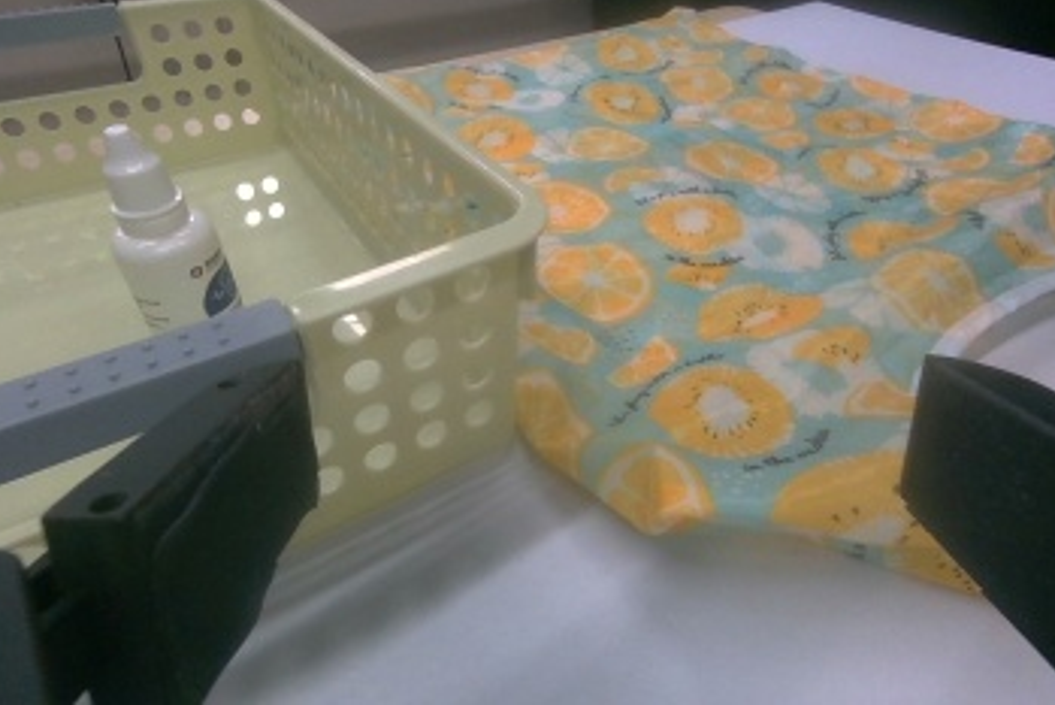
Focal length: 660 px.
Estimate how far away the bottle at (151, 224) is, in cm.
18.5
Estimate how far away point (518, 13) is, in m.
1.691
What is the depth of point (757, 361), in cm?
23.1
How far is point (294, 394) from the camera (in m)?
0.088
